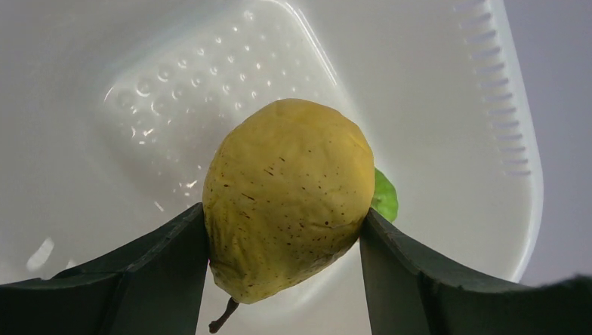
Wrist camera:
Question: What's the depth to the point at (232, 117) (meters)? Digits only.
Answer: 0.284

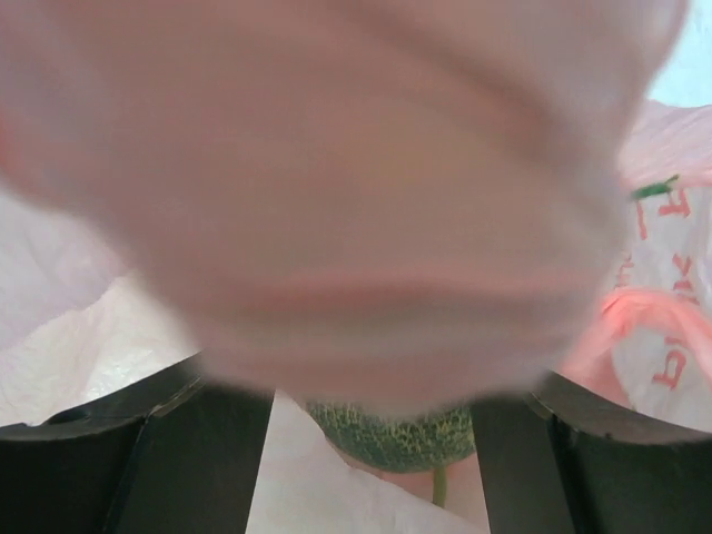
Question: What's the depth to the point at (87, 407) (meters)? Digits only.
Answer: 0.085

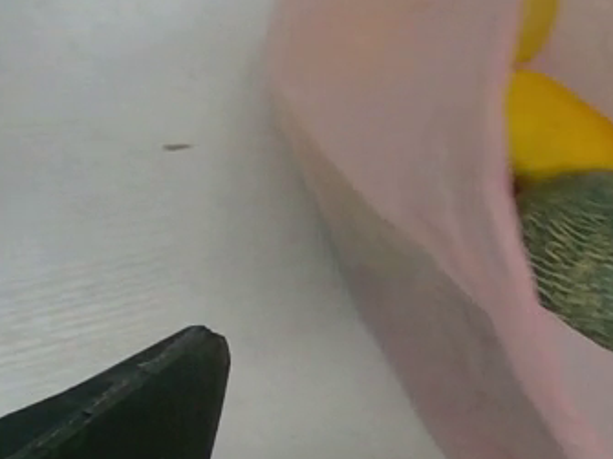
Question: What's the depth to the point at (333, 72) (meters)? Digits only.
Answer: 0.298

